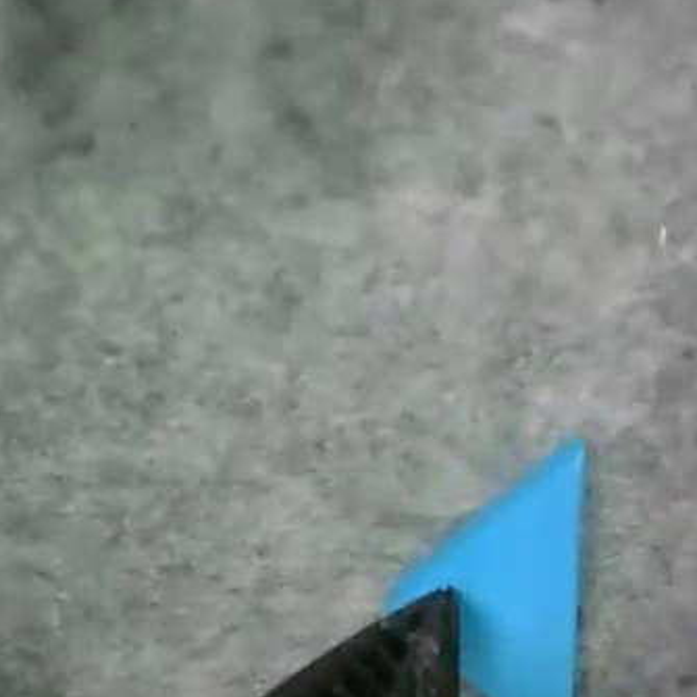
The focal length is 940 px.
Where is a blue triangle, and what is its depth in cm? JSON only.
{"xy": [510, 556], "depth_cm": 12.0}
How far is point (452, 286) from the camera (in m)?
0.112
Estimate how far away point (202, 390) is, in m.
0.115
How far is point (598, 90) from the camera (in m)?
0.105
